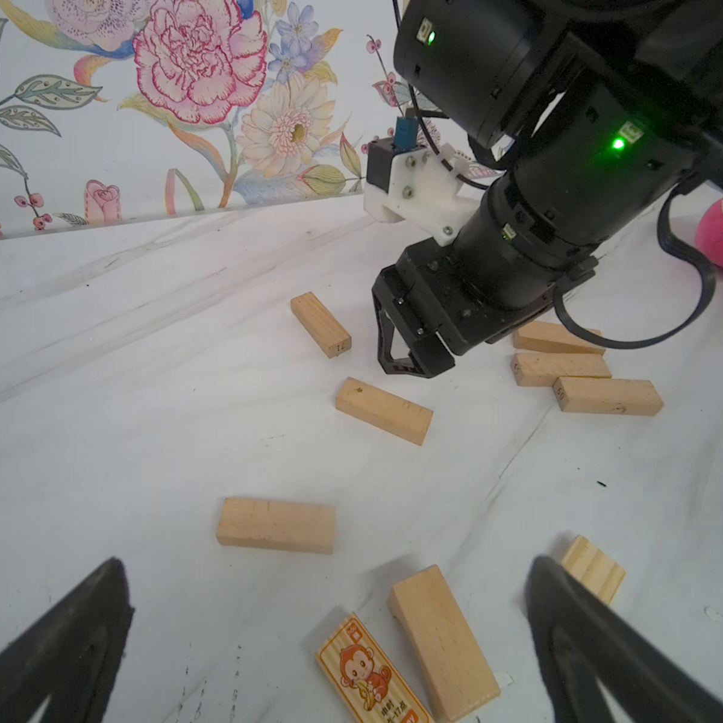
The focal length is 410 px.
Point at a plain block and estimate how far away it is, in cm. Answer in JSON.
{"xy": [461, 679], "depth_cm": 19.6}
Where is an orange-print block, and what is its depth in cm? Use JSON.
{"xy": [380, 699], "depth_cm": 20.3}
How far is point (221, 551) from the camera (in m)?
0.265
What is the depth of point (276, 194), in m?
0.609
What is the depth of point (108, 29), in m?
0.449
